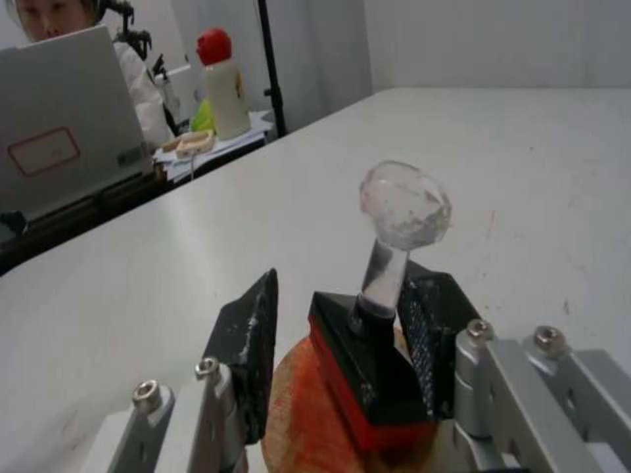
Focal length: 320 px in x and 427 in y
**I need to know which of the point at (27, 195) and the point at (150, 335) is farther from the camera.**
point at (27, 195)

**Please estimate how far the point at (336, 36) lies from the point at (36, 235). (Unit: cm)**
63.5

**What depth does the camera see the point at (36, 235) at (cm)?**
57.2

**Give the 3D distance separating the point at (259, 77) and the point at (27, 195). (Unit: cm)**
59.3

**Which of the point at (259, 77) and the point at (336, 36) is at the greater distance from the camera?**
point at (259, 77)

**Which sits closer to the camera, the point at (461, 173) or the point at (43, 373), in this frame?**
point at (43, 373)

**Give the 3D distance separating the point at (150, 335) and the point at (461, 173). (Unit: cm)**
24.2

